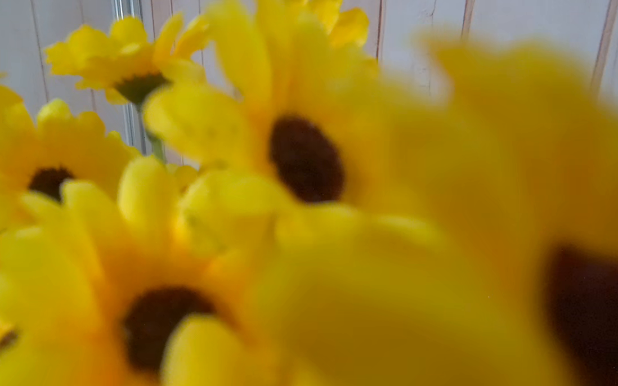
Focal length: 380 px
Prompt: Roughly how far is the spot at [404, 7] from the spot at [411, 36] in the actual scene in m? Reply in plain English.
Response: They're about 0.024 meters apart.

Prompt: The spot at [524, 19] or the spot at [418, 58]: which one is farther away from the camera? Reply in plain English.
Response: The more distant is the spot at [418, 58].

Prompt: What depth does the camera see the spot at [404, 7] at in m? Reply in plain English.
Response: I'd say 0.336 meters.

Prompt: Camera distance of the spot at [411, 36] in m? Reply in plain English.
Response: Roughly 0.329 meters from the viewpoint.

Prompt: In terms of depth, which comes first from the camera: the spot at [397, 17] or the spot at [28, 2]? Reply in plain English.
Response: Closer: the spot at [397, 17]

